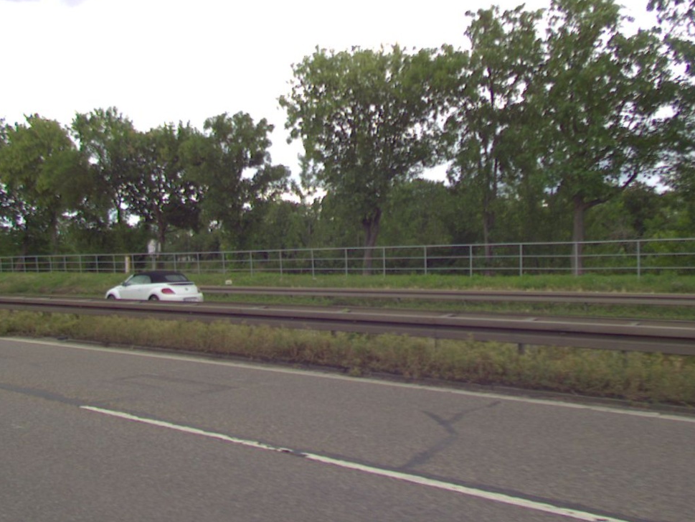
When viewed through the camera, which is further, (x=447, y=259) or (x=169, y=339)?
(x=447, y=259)

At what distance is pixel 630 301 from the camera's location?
2074 centimetres

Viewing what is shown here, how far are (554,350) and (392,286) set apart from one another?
1832 cm

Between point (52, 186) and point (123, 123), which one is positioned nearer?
point (52, 186)

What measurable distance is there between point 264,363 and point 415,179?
1085 inches

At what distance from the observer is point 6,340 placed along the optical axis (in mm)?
15514

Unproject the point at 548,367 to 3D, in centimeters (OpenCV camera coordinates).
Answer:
(236, 123, 861)

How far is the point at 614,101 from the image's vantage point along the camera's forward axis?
2964 cm

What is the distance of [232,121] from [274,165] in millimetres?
4233

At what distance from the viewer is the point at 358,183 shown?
33.7m

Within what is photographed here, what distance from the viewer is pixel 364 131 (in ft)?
127

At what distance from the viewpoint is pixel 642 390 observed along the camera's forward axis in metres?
8.00

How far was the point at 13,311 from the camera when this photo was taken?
1864 cm

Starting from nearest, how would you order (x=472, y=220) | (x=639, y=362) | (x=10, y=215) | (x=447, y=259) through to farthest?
(x=639, y=362), (x=472, y=220), (x=447, y=259), (x=10, y=215)

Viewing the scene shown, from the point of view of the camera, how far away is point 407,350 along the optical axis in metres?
9.96

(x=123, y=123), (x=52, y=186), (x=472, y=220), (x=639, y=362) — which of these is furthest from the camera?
(x=123, y=123)

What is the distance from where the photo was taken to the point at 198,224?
170 ft

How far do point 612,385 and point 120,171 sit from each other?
1717 inches

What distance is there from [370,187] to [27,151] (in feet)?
115

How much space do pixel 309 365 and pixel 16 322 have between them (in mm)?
9731

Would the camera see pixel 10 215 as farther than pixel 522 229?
Yes

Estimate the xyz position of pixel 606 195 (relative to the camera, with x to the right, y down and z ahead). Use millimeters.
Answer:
(9797, -2415, 27861)

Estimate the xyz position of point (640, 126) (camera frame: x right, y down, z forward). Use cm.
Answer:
(1153, -517, 2897)
